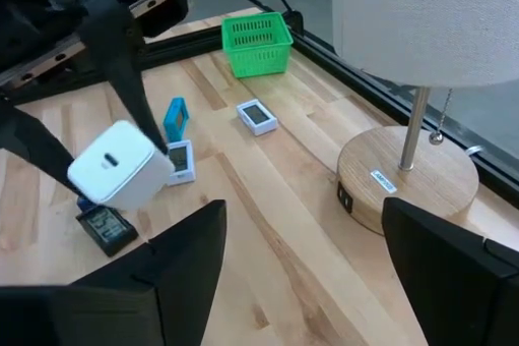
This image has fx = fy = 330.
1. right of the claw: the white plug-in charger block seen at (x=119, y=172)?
No.
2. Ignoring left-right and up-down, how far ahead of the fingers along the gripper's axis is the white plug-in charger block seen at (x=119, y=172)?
It's 5.2 cm.
